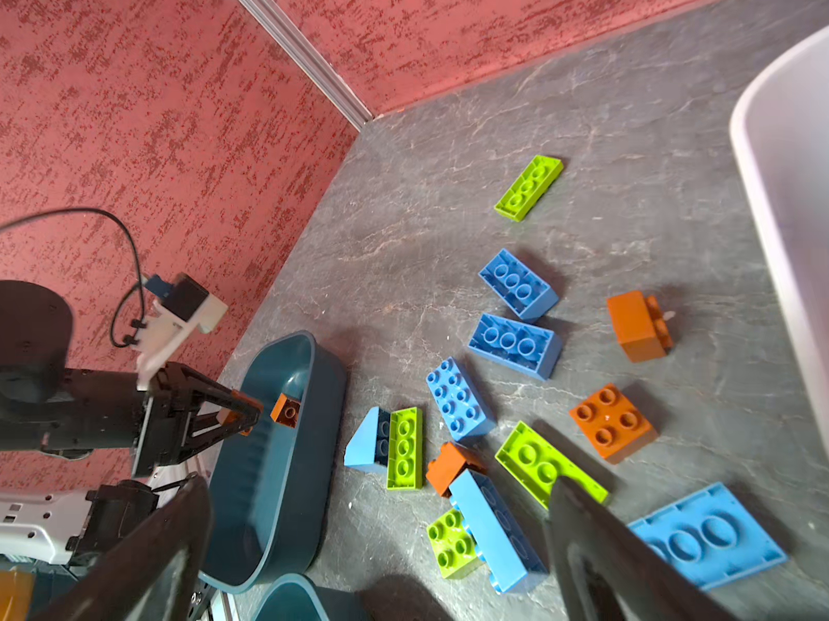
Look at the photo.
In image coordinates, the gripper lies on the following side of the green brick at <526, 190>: left.
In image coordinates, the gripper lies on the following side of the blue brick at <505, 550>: left.
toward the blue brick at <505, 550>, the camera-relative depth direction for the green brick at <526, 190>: closer
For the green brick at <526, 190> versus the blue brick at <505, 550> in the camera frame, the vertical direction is up.
